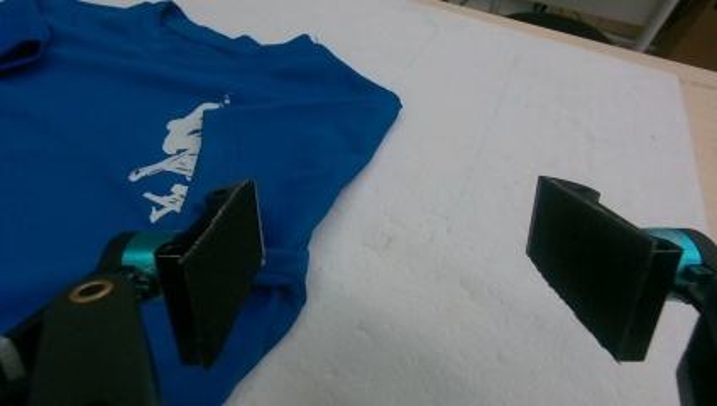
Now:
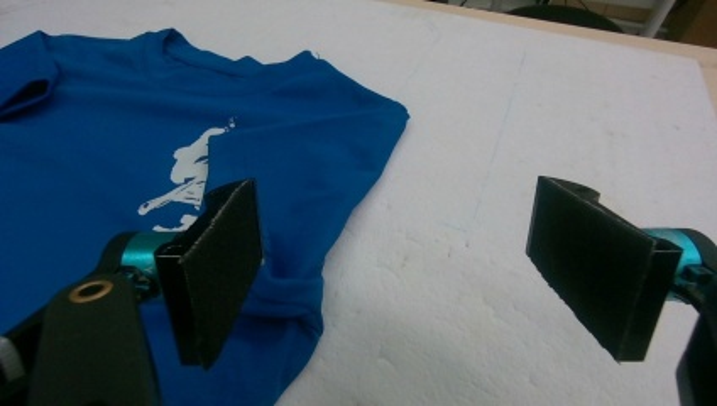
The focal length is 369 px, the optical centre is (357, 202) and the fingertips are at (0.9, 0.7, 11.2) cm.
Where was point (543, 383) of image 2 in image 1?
[509, 360]
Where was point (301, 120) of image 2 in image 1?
[296, 102]
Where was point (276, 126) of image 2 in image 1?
[271, 105]
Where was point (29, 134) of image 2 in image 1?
[19, 94]
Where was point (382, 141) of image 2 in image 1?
[373, 128]
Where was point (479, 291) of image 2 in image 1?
[457, 275]
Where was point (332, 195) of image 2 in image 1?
[321, 176]
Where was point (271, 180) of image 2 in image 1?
[263, 157]
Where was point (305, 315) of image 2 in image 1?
[289, 284]
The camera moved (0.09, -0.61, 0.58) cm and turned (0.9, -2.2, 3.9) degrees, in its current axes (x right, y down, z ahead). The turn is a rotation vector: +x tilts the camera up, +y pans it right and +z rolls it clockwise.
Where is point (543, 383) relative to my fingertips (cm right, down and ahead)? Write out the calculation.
In image 1: (509, 360)
Lens distortion: small
Without the rotation = (509, 360) rotated by (-0.9, 2.2, -3.9) degrees = (538, 358)
Parallax in y = 358 - 383 = -25 px
Pixels from centre = 358 - 202 = 156 px
Depth = (focal length · move down - pixels from centre · move ahead) / parallax = (369 · (-0.61) - 156 · 0.58) / (-25) = (-225.09 - 90.48) / (-25) = -315.57 / (-25) = 12.6 cm
Right of the camera = (x - centre x) · depth / focal length = (543 - 357) · 12.6 / 369 = 6.4 cm
Down from the camera = (y - centre y) · depth / focal length = (383 - 202) · 12.6 / 369 = 6.2 cm
Offset = (right, down, depth) - fingertips = (6.4, 6.2, 12.6) - (0.9, 0.7, 11.2) = (5.5, 5.5, 1.4) cm
Between the fingers? no
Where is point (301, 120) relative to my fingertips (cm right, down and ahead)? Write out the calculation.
In image 1: (296, 102)
Lens distortion: small
Without the rotation = (296, 102) rotated by (-0.9, 2.2, -3.9) degrees = (304, 113)
Parallax in y = 113 - 120 = -7 px, too small to triangulate
Estimated depth ≈ 21.8 cm
Right of the camera = (x - centre x) · depth / focal length = (301 - 357) · 21.8 / 369 = -3.3 cm
Down from the camera = (y - centre y) · depth / focal length = (120 - 202) · 21.8 / 369 = -4.8 cm
Offset = (right, down, depth) - fingertips = (-3.3, -4.8, 21.8) - (0.9, 0.7, 11.2) = (-4.2, -5.5, 10.6) cm
Between the fingers? no
